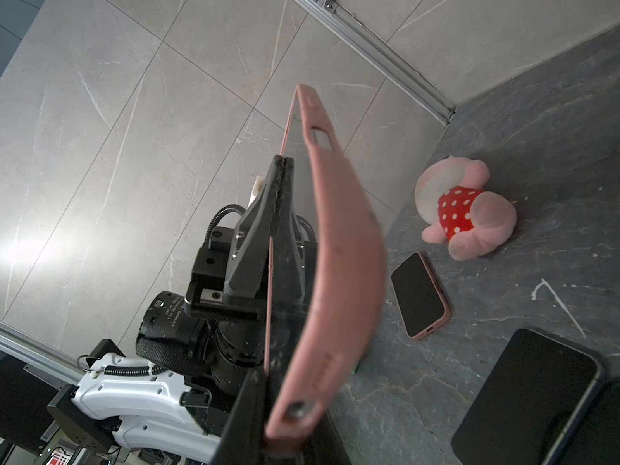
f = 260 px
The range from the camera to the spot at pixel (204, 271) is 175 mm.
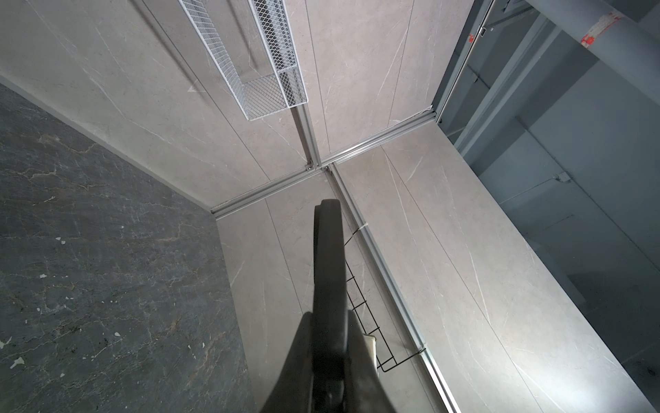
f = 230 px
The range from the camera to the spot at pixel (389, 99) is 780 mm.
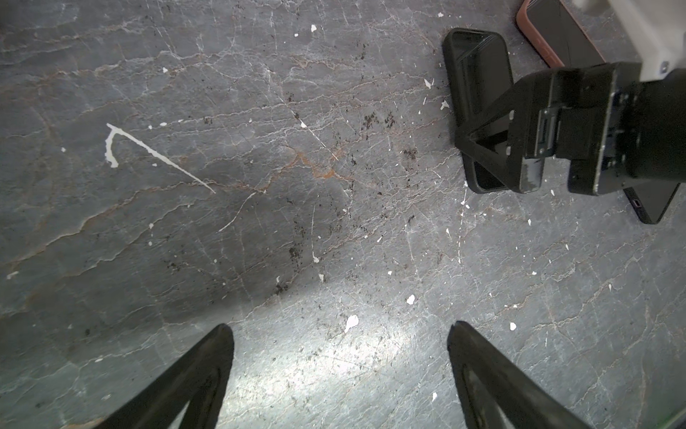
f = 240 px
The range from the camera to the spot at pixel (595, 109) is 132 mm.
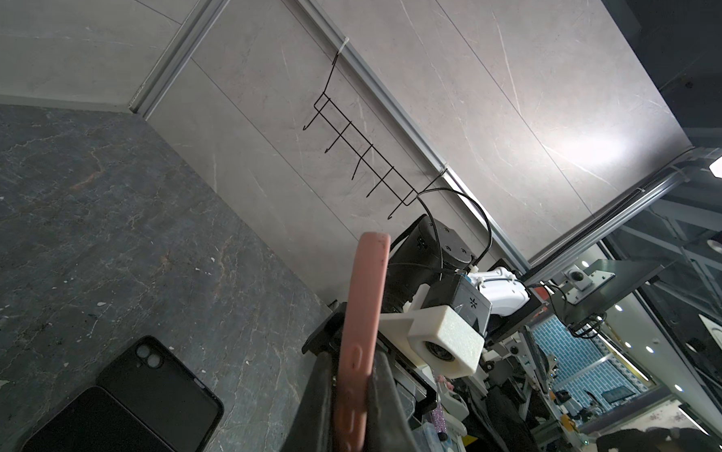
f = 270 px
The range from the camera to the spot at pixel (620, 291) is 604 mm.
